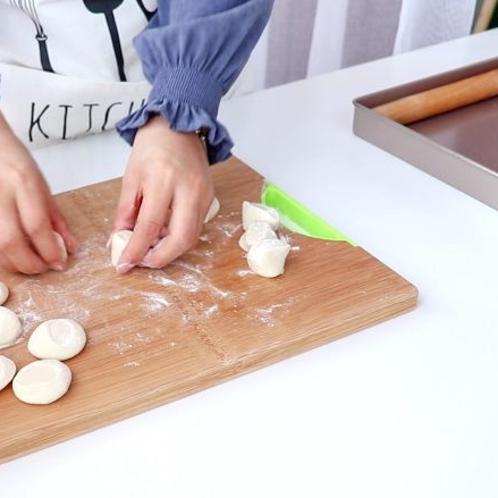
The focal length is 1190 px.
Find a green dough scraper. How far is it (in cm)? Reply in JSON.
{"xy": [300, 216], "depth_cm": 124.0}
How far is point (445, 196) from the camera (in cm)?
128.8
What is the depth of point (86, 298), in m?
1.13
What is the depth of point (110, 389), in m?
1.02
